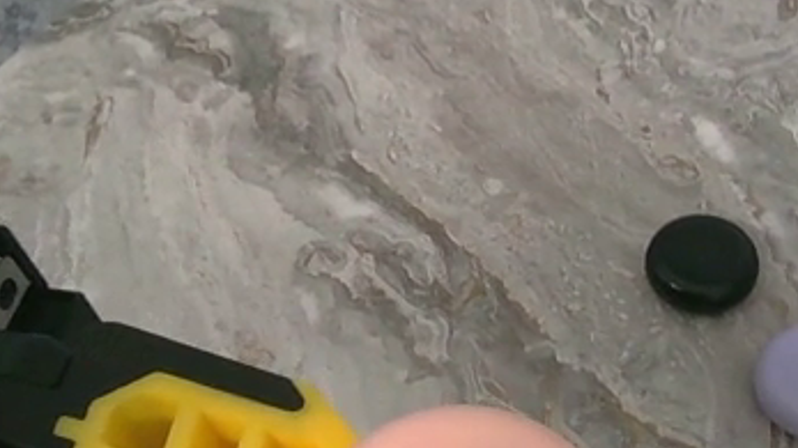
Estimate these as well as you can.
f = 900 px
What is the depth value of the black disc in cm? No need to be exact. Leave out the unit.
40
The black disc width in cm? No need to be exact. Leave out the unit.
5
Depth estimate for the marble table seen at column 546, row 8, please. Report lengths in cm. No need to be exact. Leave out the unit.
54
